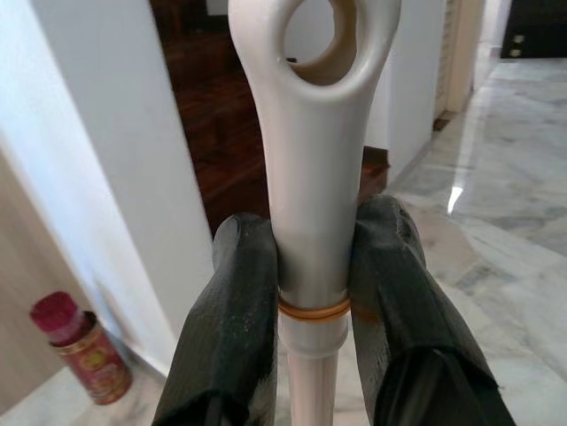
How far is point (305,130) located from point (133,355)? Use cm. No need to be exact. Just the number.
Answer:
115
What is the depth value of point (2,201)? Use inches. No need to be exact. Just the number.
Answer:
35
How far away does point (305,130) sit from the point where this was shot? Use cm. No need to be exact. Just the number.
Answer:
7
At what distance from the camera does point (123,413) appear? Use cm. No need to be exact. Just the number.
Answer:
91
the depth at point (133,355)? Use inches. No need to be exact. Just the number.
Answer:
41
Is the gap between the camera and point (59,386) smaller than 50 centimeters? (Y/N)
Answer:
N.
